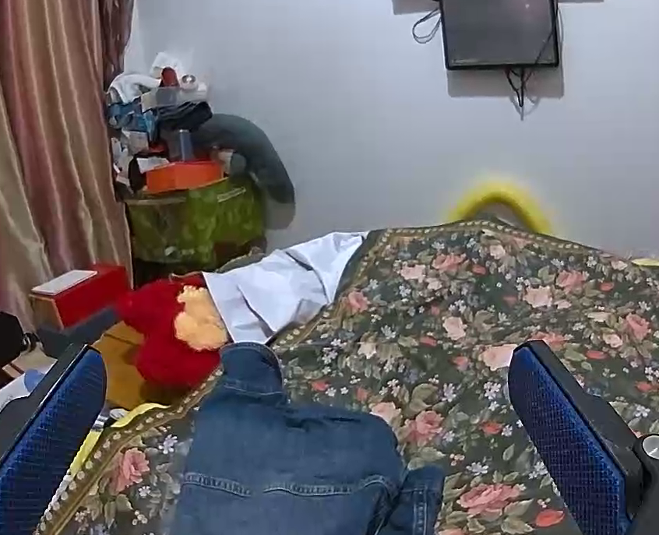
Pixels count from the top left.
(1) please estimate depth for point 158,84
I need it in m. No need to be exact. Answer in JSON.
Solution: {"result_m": 1.87}
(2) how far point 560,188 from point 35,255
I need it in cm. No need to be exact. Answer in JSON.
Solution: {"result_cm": 200}
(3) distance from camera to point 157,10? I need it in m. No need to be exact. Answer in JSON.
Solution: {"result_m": 1.99}
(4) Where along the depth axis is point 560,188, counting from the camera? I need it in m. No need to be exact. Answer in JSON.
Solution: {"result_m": 1.55}
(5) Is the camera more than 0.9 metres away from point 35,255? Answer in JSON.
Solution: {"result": true}
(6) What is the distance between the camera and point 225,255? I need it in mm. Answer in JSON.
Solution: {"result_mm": 1875}
